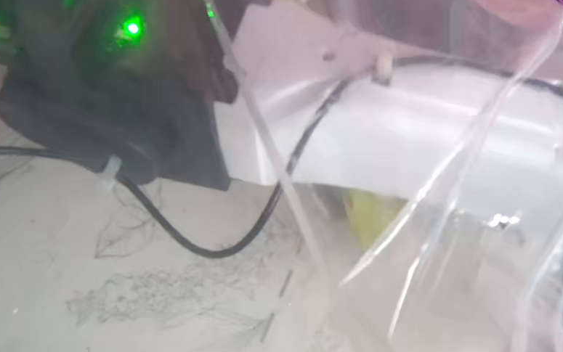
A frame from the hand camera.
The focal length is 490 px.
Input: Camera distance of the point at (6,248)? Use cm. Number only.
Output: 30.9
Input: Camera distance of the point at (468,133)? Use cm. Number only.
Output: 18.1
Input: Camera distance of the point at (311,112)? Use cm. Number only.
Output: 19.3
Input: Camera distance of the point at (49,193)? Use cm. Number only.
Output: 32.9
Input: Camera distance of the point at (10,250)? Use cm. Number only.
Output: 31.0
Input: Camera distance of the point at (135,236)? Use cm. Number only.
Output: 34.1
